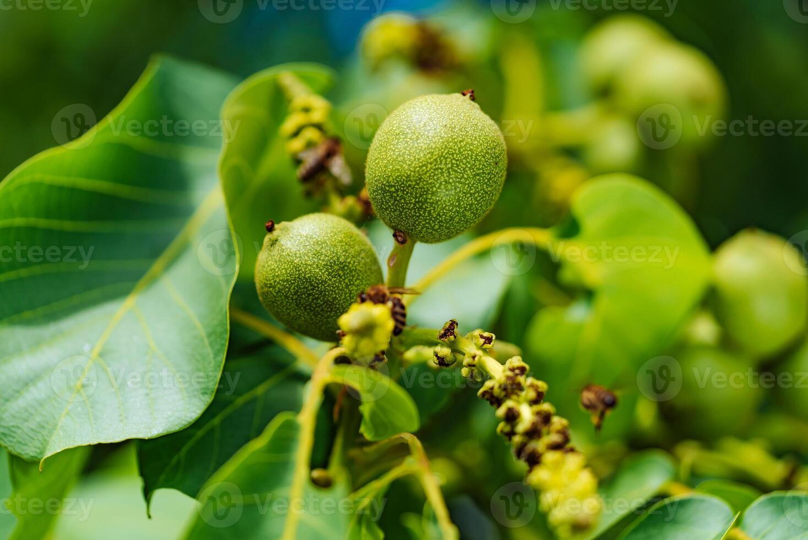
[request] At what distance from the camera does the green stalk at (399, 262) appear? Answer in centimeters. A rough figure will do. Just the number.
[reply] 26
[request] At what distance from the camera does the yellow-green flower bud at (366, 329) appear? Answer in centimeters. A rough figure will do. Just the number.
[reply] 24
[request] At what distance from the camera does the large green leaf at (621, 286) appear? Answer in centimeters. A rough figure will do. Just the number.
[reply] 33
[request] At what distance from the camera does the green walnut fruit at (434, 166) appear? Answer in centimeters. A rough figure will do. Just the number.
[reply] 24
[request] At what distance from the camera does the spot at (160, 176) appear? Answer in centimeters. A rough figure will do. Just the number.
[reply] 32
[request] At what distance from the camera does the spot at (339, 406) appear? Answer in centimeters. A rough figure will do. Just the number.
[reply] 28
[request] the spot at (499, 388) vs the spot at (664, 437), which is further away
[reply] spot at (664, 437)
